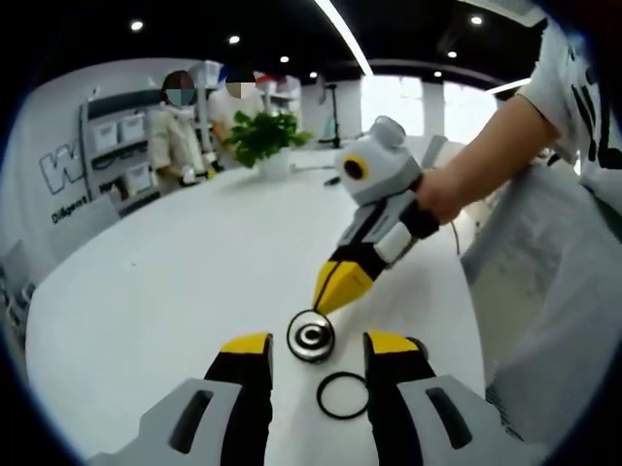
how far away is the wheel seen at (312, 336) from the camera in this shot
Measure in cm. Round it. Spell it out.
Seventeen centimetres
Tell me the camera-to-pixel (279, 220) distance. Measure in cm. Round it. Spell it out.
Forty-four centimetres
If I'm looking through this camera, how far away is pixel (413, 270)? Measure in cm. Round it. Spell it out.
Twenty-seven centimetres
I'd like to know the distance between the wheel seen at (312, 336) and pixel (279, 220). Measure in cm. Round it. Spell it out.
Thirty-one centimetres
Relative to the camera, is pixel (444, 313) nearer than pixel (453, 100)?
Yes
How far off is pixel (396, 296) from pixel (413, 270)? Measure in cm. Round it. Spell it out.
Six centimetres
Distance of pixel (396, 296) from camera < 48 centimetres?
Yes
